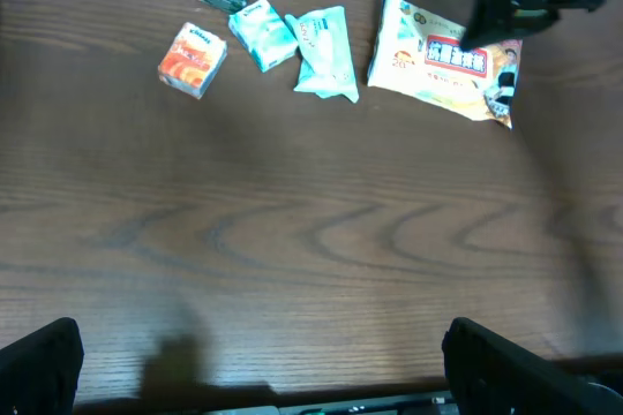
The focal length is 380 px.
Input: To grasp the orange box, what opening width is needed?
Output: ~5.6 cm
Input: What distance separates the orange box from the camera?
Output: ~41.8 cm
